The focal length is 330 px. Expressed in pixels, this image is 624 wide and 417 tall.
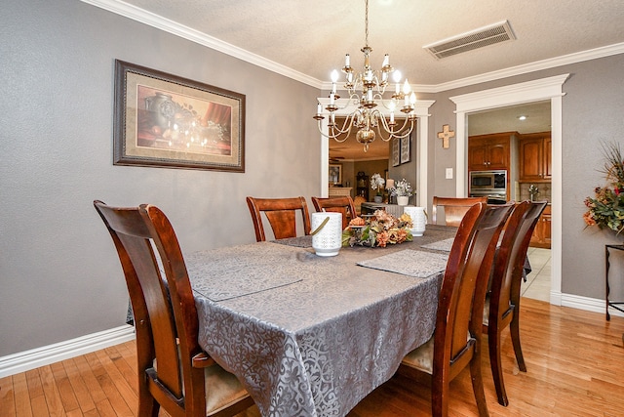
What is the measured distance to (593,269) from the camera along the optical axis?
296 centimetres

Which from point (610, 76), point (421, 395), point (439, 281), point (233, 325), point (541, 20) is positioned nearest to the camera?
point (233, 325)

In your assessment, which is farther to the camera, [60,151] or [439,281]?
[60,151]

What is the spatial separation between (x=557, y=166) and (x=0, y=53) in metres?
4.30

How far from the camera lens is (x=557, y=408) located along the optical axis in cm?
157

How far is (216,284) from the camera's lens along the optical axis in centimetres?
101

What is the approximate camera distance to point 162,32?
2.46 metres

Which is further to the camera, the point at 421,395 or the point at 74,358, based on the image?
the point at 74,358

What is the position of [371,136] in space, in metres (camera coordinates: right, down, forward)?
(0.42, -0.51, 2.29)

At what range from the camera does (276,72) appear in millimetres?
3301

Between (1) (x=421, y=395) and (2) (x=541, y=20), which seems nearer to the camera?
(1) (x=421, y=395)

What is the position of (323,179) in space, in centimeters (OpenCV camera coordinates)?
(13, -35, 387)

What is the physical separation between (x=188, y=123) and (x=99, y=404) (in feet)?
6.28

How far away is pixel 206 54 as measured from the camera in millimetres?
2732

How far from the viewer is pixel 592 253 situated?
2969mm

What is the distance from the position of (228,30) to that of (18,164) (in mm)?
1710

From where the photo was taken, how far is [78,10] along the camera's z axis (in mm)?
2059

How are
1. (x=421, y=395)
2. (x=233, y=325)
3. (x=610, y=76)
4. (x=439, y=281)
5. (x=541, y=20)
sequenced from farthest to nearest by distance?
1. (x=610, y=76)
2. (x=541, y=20)
3. (x=421, y=395)
4. (x=439, y=281)
5. (x=233, y=325)

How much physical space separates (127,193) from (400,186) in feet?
11.3

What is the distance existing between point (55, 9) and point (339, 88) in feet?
8.98

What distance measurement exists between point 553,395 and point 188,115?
294cm

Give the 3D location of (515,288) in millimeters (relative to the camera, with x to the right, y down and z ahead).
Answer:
(1143, 449, 1829)

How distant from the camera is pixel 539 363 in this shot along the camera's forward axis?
6.56ft
